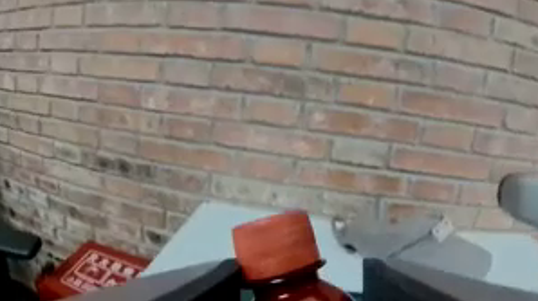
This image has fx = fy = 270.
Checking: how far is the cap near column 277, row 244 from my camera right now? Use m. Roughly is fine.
Its depth is about 0.08 m.
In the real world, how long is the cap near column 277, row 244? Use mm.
I'd put the cap near column 277, row 244 at 26 mm.
